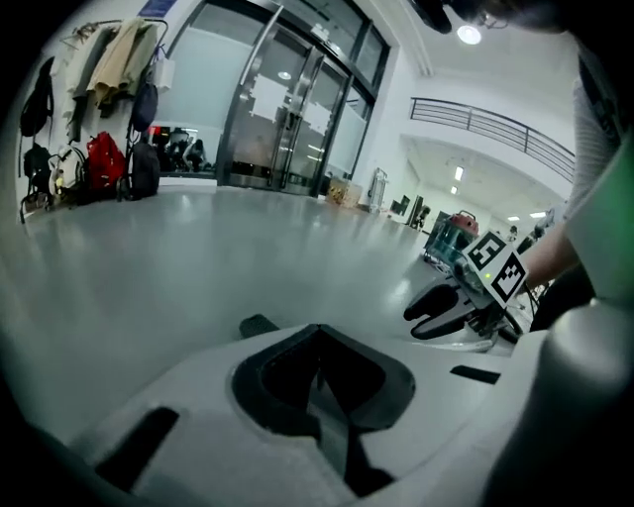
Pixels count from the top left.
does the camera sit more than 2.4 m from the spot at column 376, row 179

yes

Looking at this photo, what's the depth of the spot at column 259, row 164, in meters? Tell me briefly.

Somewhere near 1.86 m.

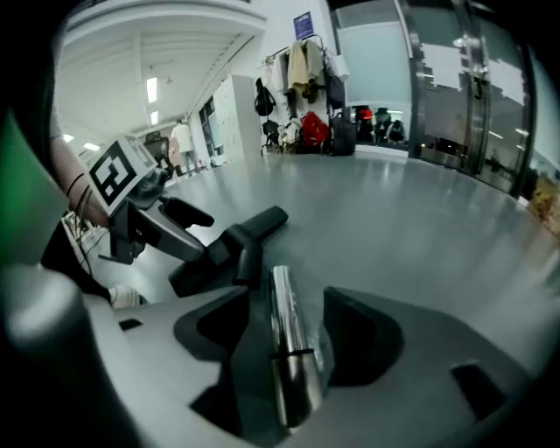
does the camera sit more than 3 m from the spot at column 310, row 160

no

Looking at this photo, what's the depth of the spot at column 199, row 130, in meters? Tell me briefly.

Somewhere near 4.77 m.

